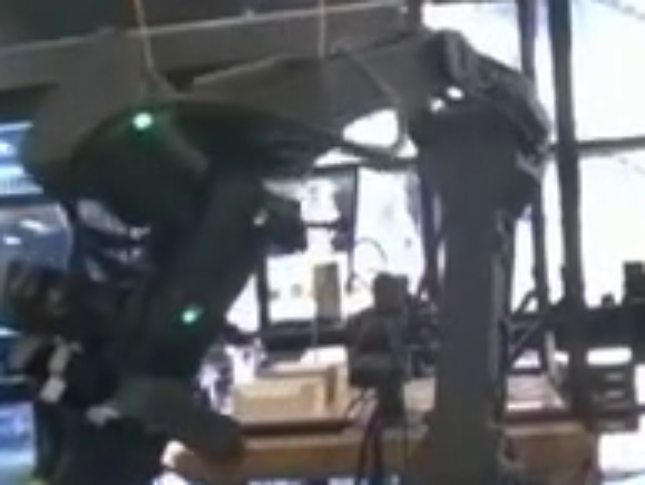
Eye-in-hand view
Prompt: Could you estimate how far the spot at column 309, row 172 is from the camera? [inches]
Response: about 22.5 in

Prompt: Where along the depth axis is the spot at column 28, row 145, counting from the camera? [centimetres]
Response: about 50.3 cm

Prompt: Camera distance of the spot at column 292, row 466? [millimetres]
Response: about 2066 mm

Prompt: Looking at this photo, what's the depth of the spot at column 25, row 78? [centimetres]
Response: about 483.3 cm

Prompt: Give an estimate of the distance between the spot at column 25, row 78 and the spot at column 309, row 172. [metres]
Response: about 4.506 m

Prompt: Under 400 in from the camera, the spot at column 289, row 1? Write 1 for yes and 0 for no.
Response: 1

